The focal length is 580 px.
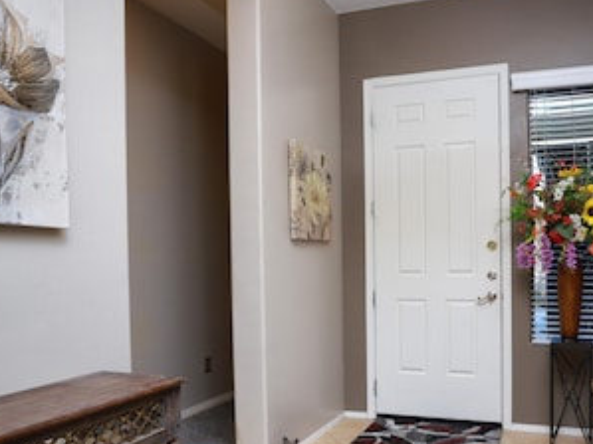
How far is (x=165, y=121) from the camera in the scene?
14.7ft

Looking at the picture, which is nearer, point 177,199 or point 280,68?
point 280,68

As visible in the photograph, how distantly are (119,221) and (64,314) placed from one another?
0.42m

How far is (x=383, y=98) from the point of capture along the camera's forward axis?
13.6 ft

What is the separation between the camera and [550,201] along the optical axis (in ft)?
11.3

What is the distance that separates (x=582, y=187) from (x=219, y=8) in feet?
9.14

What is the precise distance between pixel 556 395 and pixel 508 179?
1449mm

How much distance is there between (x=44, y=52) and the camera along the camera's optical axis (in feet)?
6.15

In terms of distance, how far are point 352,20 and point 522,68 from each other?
4.16ft

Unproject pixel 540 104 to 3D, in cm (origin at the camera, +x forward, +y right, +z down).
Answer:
(374, 161, -77)

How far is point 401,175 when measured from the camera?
4.08m

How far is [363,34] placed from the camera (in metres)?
4.25

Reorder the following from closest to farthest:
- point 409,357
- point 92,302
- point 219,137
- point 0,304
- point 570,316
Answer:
1. point 0,304
2. point 92,302
3. point 570,316
4. point 409,357
5. point 219,137

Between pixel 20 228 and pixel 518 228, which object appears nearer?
pixel 20 228

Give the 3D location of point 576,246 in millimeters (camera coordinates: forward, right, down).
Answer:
(3376, 1707, 153)

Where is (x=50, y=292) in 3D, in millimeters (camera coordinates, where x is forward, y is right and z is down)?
(1851, -747, 224)

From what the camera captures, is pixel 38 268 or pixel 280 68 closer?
pixel 38 268

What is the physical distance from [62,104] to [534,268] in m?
2.81

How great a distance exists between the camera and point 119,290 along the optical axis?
2.14 metres

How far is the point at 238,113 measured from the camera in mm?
3220

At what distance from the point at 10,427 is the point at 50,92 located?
3.33ft

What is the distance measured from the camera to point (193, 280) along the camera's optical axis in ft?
15.3

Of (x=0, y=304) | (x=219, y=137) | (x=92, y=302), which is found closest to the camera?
(x=0, y=304)
